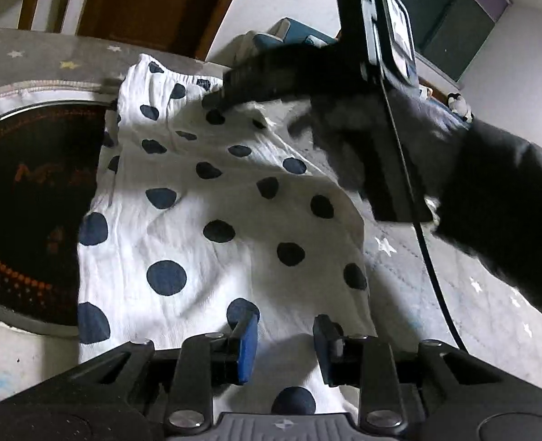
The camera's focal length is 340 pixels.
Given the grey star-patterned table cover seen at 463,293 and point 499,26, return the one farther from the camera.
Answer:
point 499,26
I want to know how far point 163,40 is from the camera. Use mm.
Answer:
1988
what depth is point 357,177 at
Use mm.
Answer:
234
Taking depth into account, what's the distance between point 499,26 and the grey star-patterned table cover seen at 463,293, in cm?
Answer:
399.9
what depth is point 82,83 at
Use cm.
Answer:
28.9
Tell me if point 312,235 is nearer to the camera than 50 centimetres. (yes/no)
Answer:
yes
